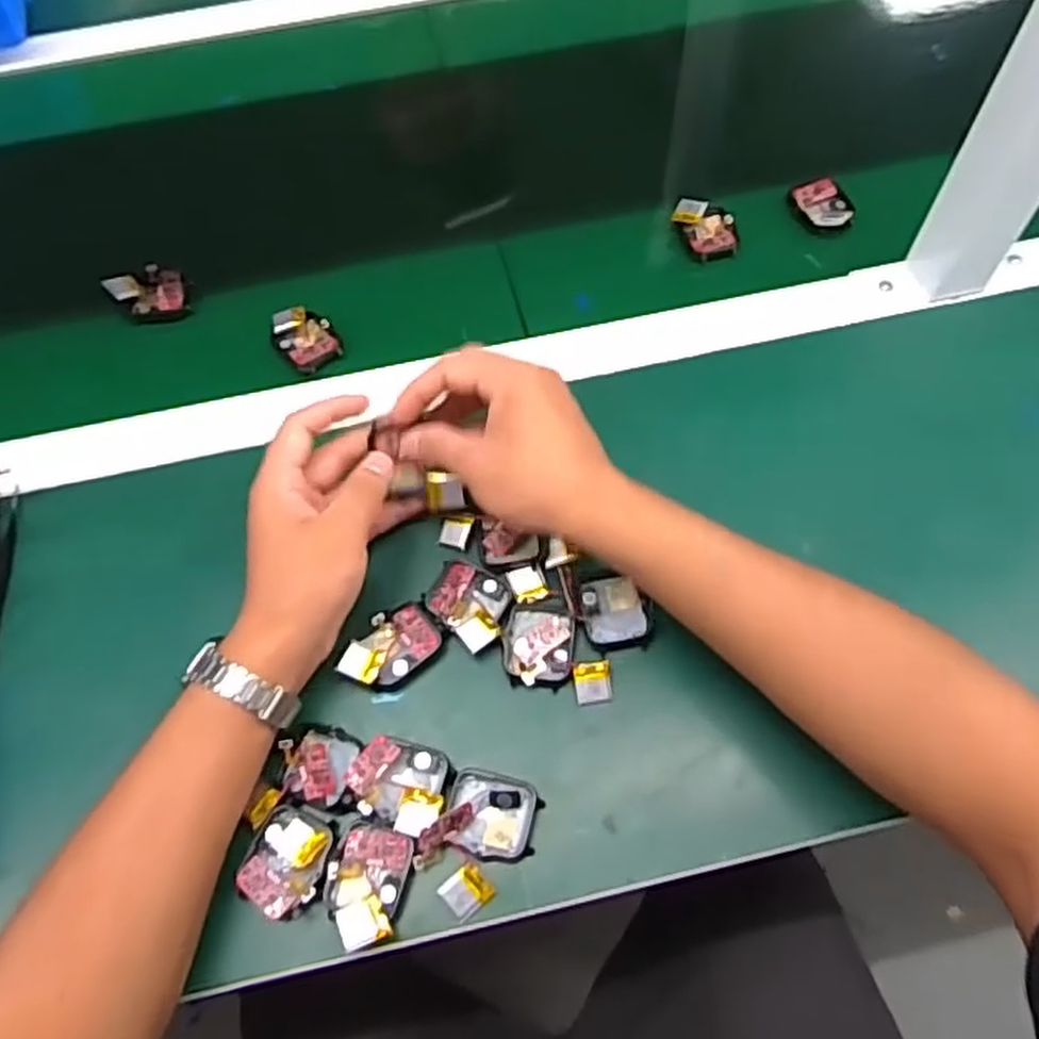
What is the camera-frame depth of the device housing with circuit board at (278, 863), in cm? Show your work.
Opposite edges: (315, 813), (260, 912)
Real size across the line of sight ~ 5.5 cm
Size in the image = sqrt((315 - 260)**2 + (912 - 813)**2) = 113 px
Focal length ~ 830 px
Depth = focal length * real size / size in the image = 830 * 5.5 / 113 = 40.4 cm
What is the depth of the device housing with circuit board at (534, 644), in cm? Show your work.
Opposite edges: (551, 602), (551, 684)
Real size across the line of sight ~ 4.5 cm
Size in the image = 684 - 602 = 82 px
Depth = focal length * real size / size in the image = 830 * 4.5 / 82 = 45.5 cm
